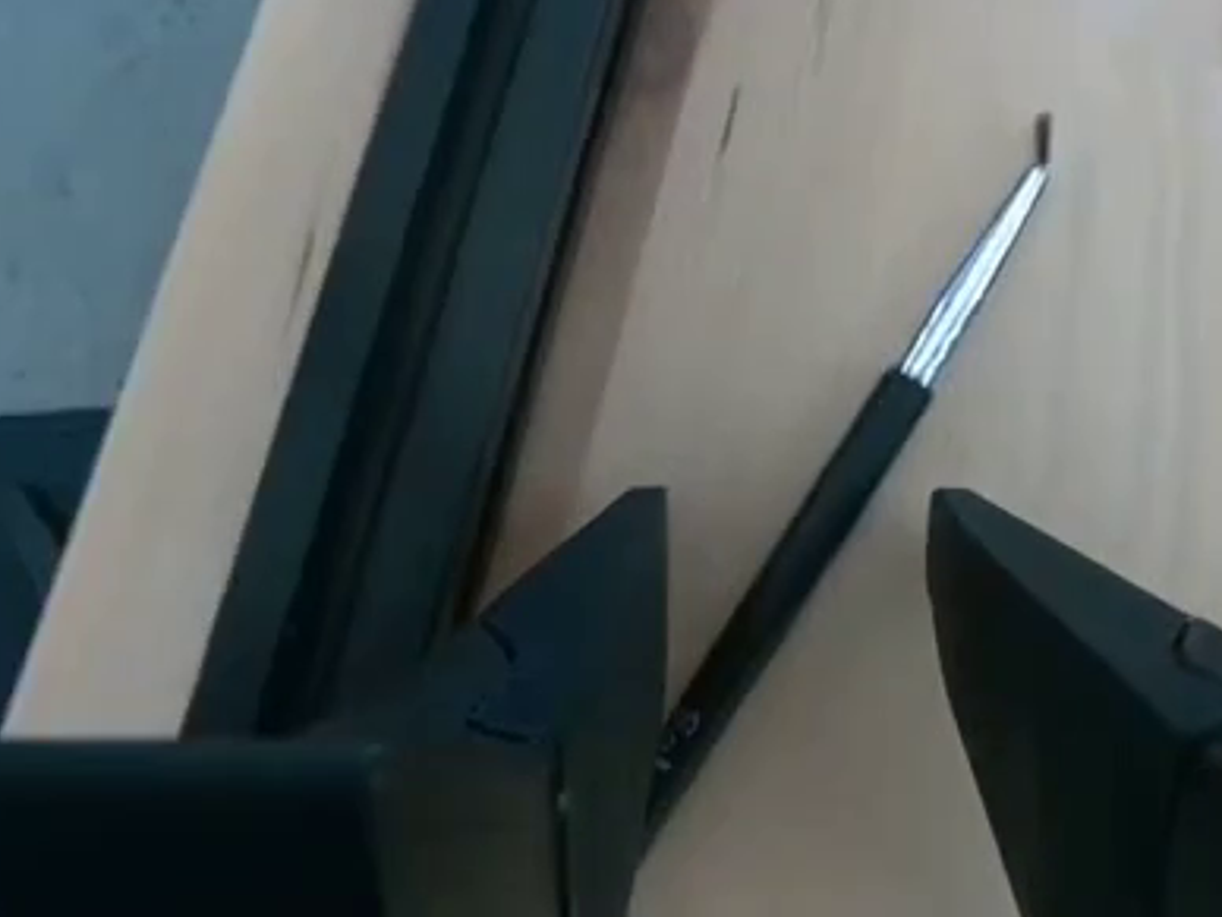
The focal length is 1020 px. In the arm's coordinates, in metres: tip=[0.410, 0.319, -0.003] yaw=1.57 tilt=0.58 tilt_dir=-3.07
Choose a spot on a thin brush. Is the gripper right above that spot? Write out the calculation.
Thin brush: at (911, 401)
Where the gripper would land: (806, 540)
Offset right in the image ≈ 0.012 m
Offset up in the image ≈ 0.015 m
Image right, in the arm's axes = (cos(yaw), sin(yaw)) = (cos(1.57), sin(1.57)) = (0.001, 1.000)
Image up, in the arm's axes = (-sin(yaw), cos(yaw)) = (-1.000, 0.001)
Move = offset right × image right + offset up × image up = 0.012 × (0.001, 1.000) + 0.015 × (-1.000, 0.001) = (-0.015, 0.012) m
Goal = tip + move = (0.410, 0.319) + (-0.015, 0.012) = (0.395, 0.331) m
Length of the move = √((-0.015)² + 0.012²) = 0.019 m
Lined up (within 0.02 m)? 0.019 < 0.02, so yes
